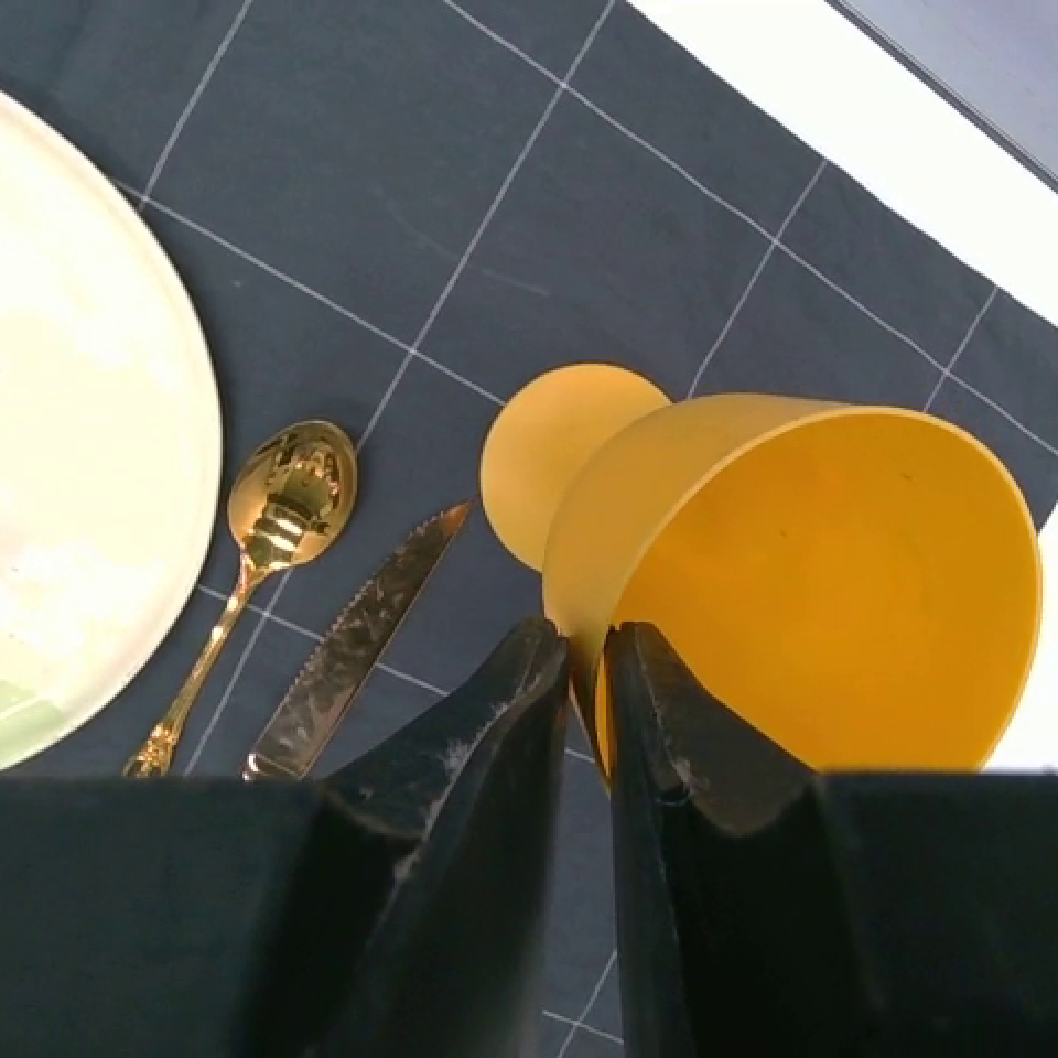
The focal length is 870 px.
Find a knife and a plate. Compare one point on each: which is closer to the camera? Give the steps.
Knife: pixel (305, 721), depth ≈ 28.5 cm
Plate: pixel (60, 397), depth ≈ 24.5 cm
Comparison: 24.5 < 28.5
Answer: plate
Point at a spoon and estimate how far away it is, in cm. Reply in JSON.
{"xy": [294, 490], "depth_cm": 24.9}
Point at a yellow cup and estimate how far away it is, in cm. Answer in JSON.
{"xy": [834, 560], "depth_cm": 18.8}
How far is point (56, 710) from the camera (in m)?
0.257
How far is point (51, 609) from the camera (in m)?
0.254
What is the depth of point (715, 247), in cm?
29.5
